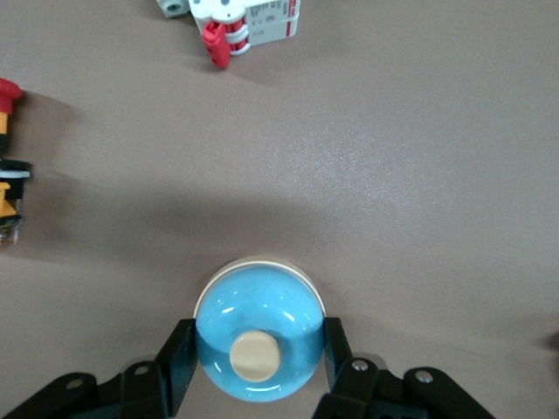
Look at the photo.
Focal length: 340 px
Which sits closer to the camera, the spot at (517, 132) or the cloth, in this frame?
I can't spot any cloth.

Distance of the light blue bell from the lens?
~130 millimetres

